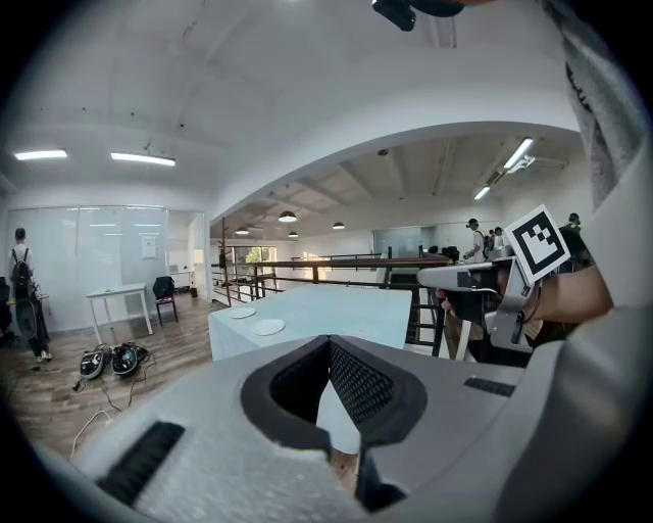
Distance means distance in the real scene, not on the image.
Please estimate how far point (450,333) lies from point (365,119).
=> ~9.0 feet
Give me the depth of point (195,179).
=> ~9.5 feet
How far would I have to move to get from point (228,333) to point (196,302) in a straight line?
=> ~13.0 feet
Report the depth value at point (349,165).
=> ~13.7 feet
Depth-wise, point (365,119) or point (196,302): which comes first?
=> point (365,119)
